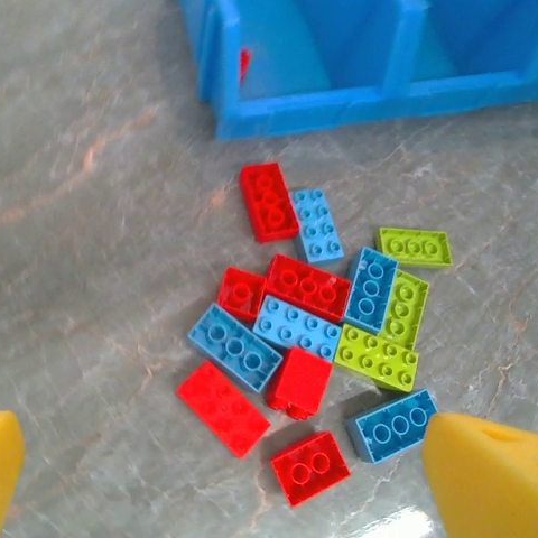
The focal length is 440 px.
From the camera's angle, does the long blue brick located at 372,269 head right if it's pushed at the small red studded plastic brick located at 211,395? No
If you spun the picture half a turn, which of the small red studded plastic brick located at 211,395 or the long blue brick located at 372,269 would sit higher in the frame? The small red studded plastic brick
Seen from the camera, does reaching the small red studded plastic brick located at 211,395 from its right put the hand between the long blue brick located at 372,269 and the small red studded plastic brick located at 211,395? Yes
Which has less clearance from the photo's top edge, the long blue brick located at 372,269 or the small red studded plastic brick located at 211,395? The long blue brick
